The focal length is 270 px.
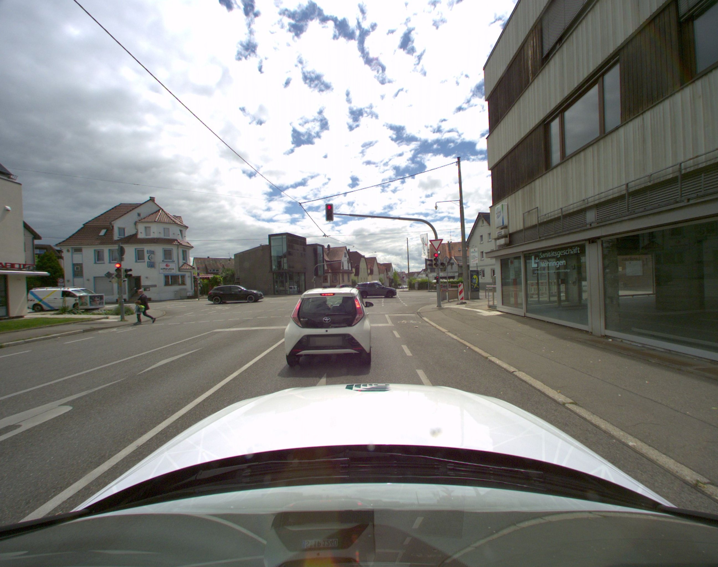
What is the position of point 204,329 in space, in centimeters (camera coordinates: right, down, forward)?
(-626, 183, 1053)

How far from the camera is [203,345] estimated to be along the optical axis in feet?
23.8

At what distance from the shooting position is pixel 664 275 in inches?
353

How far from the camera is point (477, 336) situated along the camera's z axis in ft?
23.9

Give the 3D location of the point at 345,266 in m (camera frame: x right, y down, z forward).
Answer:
(-4.61, -3.69, 65.19)

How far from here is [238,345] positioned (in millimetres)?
7059

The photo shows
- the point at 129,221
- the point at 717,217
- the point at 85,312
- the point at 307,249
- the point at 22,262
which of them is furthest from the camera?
the point at 307,249

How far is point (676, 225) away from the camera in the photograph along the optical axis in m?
4.71

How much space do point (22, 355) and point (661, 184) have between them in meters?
15.5

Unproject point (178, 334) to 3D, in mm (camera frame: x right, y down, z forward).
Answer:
(-6636, 1848, 9603)

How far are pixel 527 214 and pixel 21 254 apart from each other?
24994 millimetres

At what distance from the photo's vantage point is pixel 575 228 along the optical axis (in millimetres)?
7014

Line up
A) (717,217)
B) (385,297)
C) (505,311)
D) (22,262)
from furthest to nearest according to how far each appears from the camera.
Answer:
(385,297) → (22,262) → (505,311) → (717,217)

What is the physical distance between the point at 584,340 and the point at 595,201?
10.5ft

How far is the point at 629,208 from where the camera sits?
549 centimetres

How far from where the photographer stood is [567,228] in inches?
278

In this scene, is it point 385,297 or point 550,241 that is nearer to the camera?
point 550,241

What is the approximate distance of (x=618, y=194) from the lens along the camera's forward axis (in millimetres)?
5659

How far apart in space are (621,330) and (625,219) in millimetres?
2496

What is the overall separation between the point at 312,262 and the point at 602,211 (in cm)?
4720

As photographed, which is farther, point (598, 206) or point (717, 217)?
point (598, 206)

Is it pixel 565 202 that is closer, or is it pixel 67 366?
pixel 67 366

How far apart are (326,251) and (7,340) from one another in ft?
190
